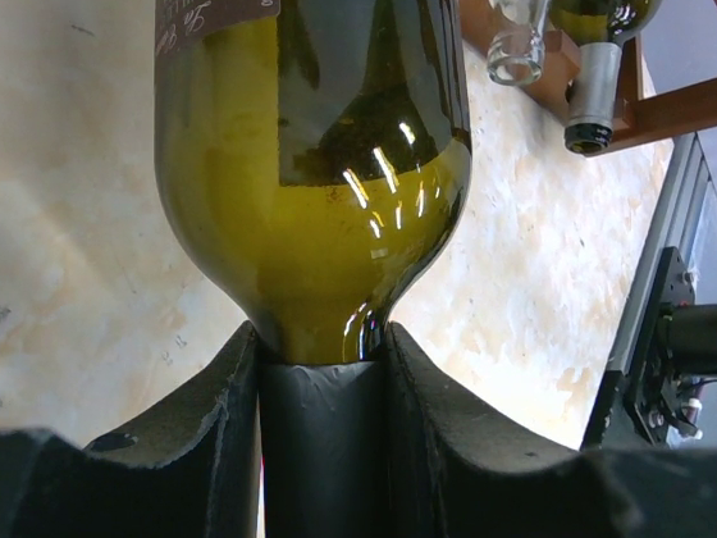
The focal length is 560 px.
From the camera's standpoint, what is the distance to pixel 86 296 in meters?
0.163

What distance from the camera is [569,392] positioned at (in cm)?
38.5

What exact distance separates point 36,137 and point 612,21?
0.367 metres

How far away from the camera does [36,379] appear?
0.151 m

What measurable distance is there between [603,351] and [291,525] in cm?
38.0

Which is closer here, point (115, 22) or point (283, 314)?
point (283, 314)

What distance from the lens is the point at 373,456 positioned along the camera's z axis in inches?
4.41

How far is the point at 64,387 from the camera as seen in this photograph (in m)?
0.156

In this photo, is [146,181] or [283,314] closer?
[283,314]

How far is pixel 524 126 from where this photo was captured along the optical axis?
1.238 feet

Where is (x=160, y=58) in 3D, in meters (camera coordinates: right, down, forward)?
(-0.041, -0.044, 0.112)

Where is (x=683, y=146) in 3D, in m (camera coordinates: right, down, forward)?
(0.373, -0.141, 0.654)

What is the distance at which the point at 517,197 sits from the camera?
360 mm

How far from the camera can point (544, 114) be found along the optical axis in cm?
40.1

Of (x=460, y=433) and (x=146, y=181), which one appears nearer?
(x=460, y=433)

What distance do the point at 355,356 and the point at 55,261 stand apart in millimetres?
100

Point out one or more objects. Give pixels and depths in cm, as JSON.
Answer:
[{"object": "bottle", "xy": [311, 150], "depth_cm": 10.2}]

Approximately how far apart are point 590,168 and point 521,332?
181mm
